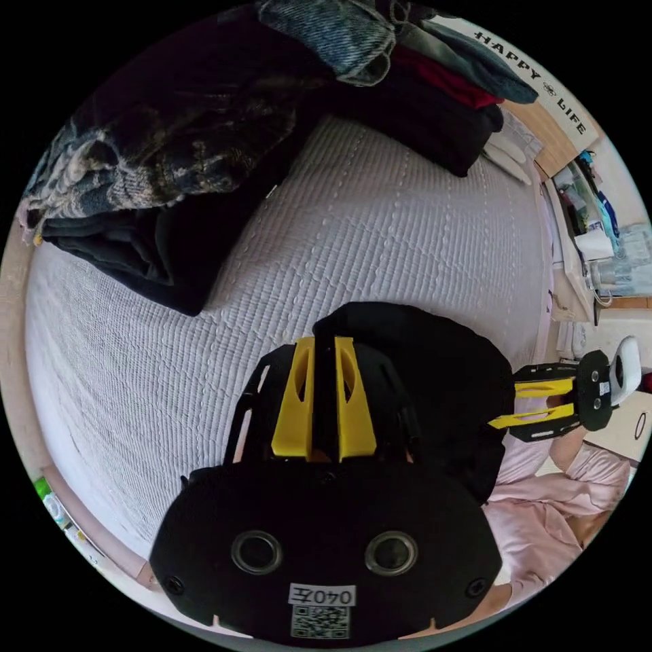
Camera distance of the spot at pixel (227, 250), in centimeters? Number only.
18.6
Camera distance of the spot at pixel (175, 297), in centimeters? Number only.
16.7
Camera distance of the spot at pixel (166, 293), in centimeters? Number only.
16.0
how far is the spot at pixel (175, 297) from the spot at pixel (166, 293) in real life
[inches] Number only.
0.5
